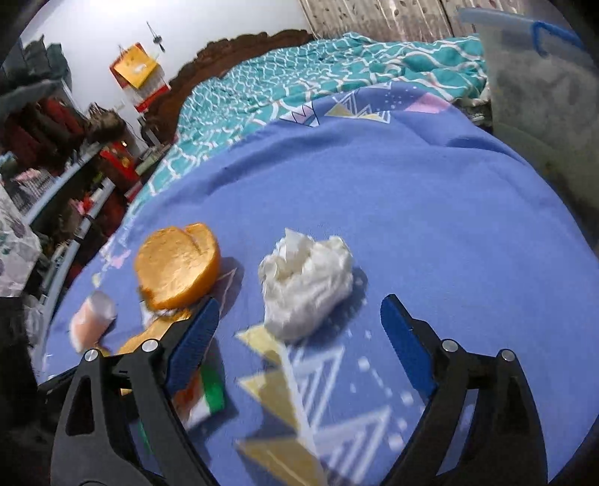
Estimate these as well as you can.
camera proximity the spot at pixel (201, 108) vs the spot at pixel (369, 327) = the spot at pixel (369, 327)
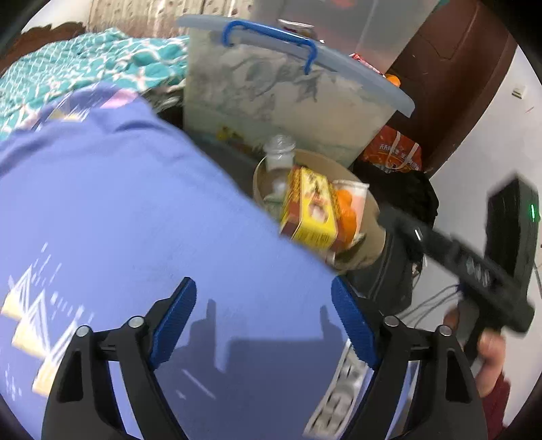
camera proximity the spot at pixel (298, 289) vs the spot at pixel (251, 66) = the spot at pixel (298, 289)
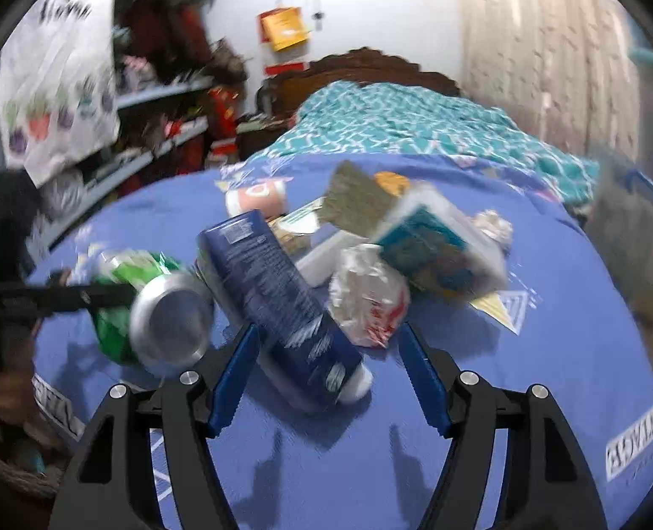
camera proximity the spot at pixel (281, 140) vs the spot at pixel (291, 325) = the spot at pixel (291, 325)
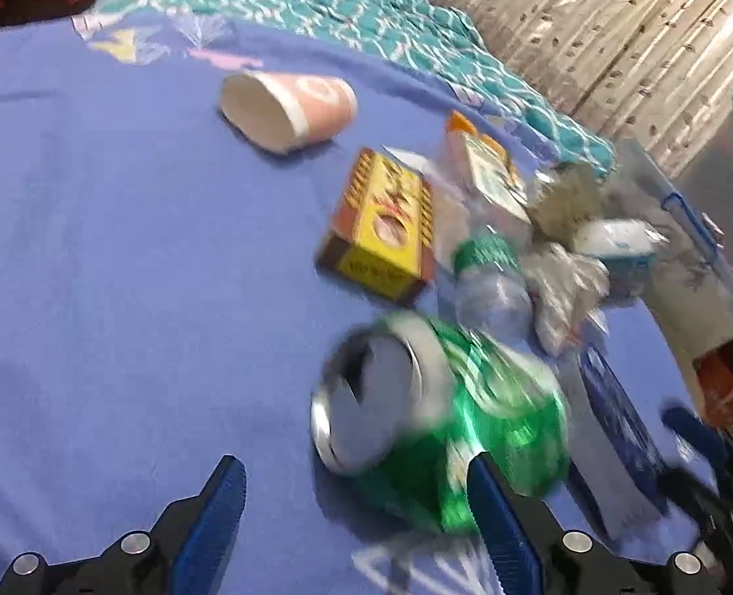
camera proximity the spot at pixel (192, 373) vs the spot at pixel (658, 346) = the spot at pixel (192, 373)
